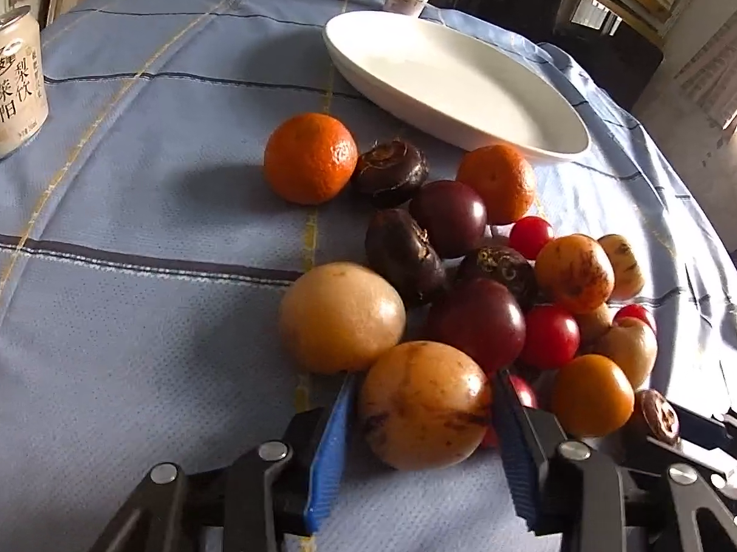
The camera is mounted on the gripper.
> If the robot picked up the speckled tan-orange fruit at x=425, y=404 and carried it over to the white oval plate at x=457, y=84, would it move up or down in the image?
up
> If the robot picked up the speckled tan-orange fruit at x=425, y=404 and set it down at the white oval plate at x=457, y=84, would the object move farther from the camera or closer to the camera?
farther
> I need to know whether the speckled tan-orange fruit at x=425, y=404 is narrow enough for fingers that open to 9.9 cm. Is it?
yes
